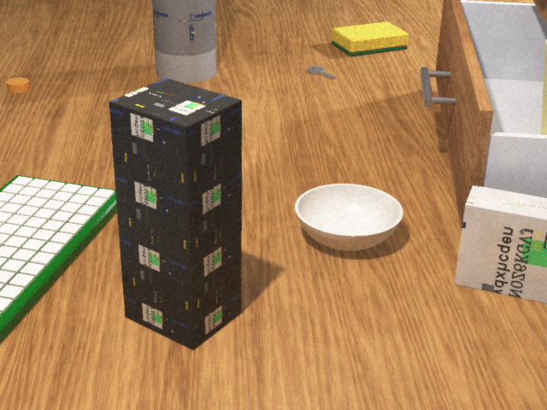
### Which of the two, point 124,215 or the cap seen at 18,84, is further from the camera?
cap seen at 18,84

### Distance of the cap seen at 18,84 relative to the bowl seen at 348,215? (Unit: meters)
0.54

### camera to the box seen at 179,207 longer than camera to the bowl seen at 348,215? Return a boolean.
False

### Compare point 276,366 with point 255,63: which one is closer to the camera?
point 276,366

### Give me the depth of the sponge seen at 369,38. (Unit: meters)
1.37

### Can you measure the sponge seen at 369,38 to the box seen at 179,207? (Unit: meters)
0.78

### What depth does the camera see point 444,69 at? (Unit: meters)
1.14

